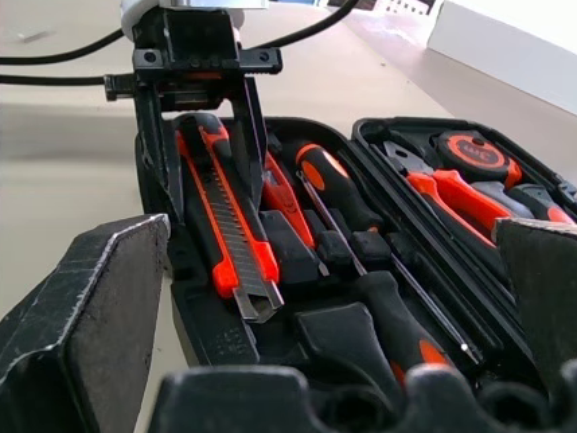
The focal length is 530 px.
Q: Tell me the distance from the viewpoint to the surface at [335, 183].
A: around 30.2 cm
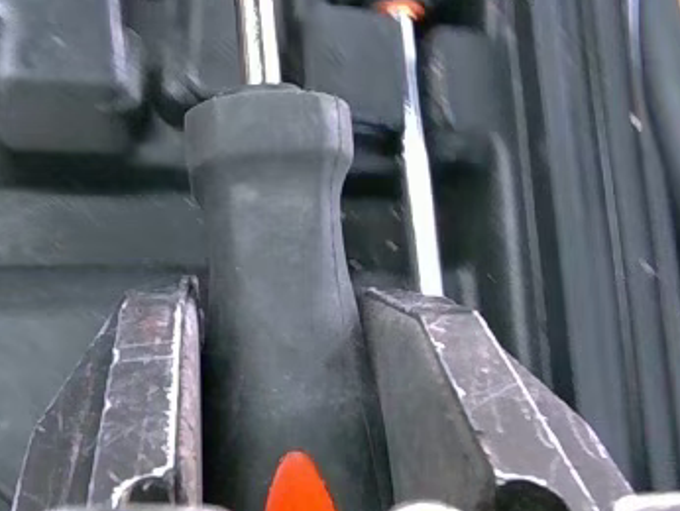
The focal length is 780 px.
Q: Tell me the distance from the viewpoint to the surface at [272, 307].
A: around 8.9 cm
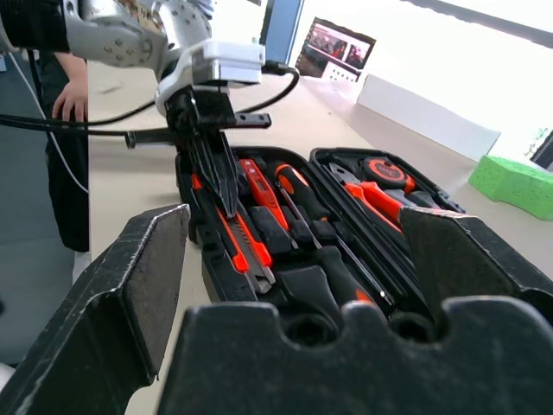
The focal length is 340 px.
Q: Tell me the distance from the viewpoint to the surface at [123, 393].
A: around 6.1 cm
